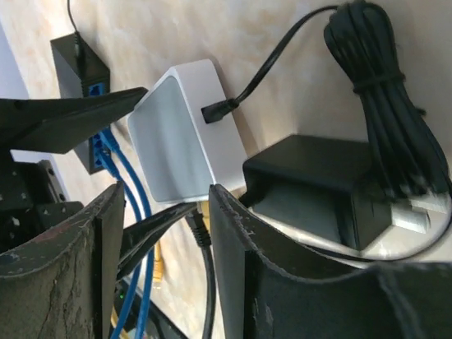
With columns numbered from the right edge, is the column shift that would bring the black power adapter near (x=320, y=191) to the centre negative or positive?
positive
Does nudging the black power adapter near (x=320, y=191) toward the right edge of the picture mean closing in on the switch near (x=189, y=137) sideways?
no
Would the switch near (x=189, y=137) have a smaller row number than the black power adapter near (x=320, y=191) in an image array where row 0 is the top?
yes
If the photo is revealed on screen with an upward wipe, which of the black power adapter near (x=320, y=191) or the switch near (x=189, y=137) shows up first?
the black power adapter
